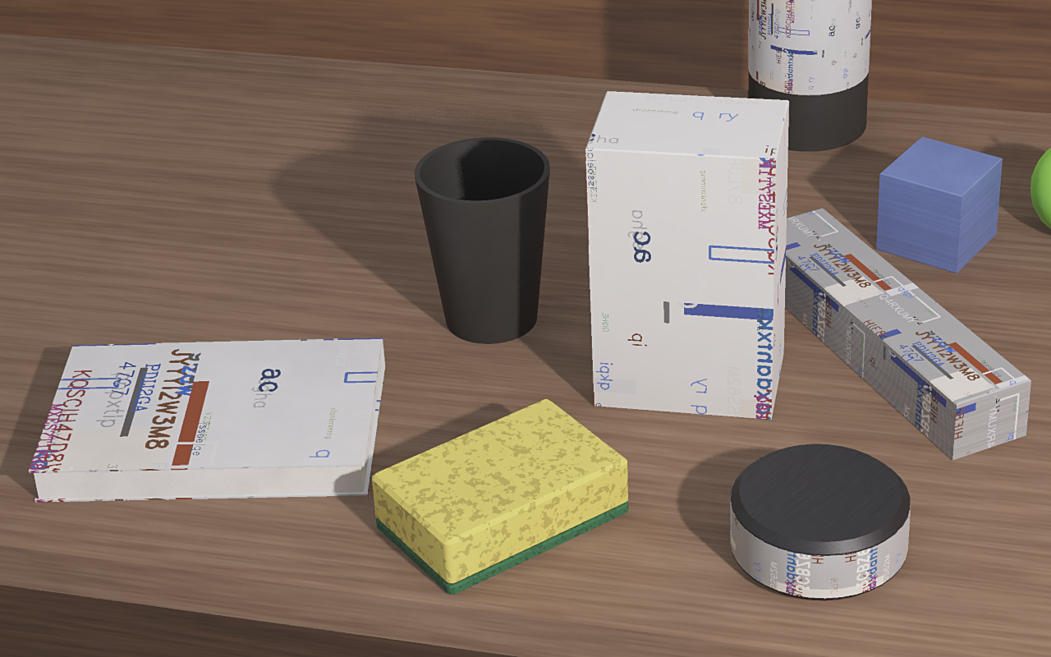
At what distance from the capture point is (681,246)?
1.14 meters

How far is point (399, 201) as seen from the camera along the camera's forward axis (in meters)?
1.40

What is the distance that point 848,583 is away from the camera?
41.37 inches

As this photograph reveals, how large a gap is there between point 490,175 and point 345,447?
20.1 centimetres

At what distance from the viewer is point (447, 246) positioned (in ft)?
4.01

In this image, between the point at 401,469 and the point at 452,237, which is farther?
the point at 452,237

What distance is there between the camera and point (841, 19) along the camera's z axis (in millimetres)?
1380

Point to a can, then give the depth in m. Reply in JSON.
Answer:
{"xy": [819, 521], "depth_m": 1.054}

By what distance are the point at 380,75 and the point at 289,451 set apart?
0.46 meters

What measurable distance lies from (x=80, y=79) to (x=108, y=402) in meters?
0.43

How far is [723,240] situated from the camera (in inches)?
44.47

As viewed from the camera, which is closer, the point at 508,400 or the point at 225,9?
the point at 508,400

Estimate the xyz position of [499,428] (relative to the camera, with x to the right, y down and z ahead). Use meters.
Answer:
(-0.013, 0.050, 1.132)

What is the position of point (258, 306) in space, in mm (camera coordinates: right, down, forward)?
(-154, -13, 1301)

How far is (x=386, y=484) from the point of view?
1097mm

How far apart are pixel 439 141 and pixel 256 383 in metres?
0.31

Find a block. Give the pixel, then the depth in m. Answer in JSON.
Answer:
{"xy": [938, 204], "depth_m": 1.280}

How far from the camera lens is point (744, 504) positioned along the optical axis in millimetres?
1067

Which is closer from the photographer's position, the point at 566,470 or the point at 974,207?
the point at 566,470
